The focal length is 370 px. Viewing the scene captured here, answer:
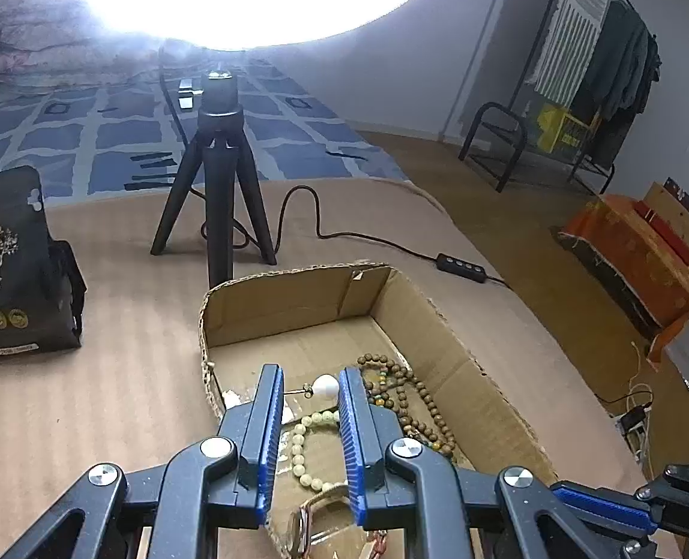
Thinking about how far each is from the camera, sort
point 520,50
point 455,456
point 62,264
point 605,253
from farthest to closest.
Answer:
point 520,50, point 605,253, point 455,456, point 62,264

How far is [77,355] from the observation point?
0.227 meters

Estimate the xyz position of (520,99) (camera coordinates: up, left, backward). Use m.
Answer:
(0.984, -0.997, -1.709)

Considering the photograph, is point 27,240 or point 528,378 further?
point 528,378

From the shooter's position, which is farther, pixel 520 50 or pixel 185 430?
pixel 520 50

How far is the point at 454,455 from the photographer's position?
25.7 centimetres

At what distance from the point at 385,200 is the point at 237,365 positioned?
361 millimetres

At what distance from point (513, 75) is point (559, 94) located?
1.432 ft

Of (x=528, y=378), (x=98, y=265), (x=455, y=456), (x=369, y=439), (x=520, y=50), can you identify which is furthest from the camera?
(x=520, y=50)

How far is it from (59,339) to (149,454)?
113 mm

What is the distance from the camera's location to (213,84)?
0.675ft

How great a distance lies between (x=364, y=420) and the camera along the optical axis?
0.094 m

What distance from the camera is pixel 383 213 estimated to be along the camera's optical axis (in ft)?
1.671

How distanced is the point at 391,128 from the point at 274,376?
1993 mm

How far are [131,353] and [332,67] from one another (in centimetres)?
161.6

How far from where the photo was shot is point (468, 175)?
1.754 metres

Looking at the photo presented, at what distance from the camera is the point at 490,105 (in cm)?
165.6

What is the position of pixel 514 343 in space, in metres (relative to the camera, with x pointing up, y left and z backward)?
(-0.071, -0.194, -0.386)

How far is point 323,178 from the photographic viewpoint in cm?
53.6

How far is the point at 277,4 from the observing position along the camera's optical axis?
6.66 inches

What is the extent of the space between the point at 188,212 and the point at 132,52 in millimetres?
676

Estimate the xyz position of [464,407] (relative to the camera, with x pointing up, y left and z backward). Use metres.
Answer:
(-0.098, -0.094, -0.264)

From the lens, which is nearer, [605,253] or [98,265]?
[98,265]
